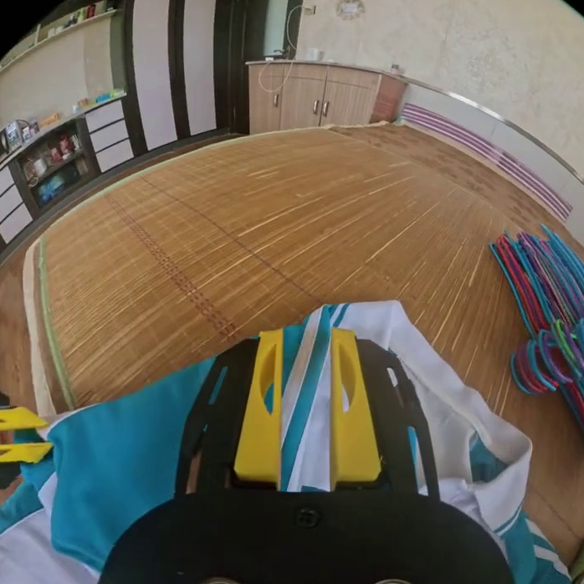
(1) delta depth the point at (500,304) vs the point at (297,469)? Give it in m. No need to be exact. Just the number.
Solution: 0.17
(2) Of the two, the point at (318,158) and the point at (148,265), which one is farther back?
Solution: point at (318,158)
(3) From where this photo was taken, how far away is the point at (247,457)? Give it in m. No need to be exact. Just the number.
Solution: 0.06
